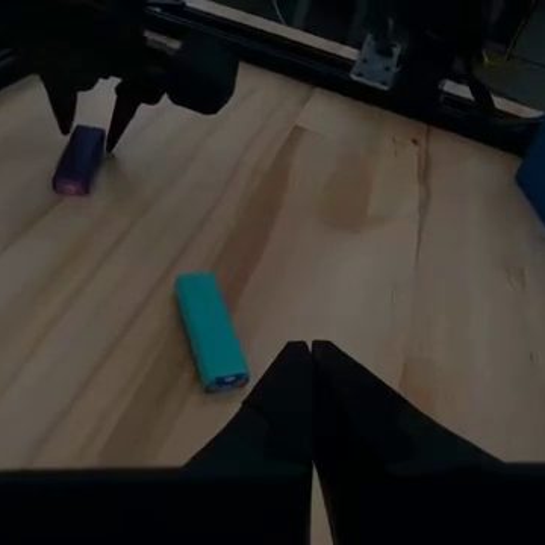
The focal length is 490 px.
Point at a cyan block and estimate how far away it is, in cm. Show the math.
Location: (211, 333)
Edges: (187, 337), (231, 324)
Span in pixels = sqrt((231 - 187)^2 + (337 - 324)^2) = 46 px
Actual span: about 2.5 cm
Depth = focal length * actual span / span in pixels = 490 * 2.5 / 46 = 26.6 cm
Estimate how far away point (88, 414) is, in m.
0.24
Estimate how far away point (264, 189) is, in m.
0.41
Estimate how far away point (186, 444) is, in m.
0.24
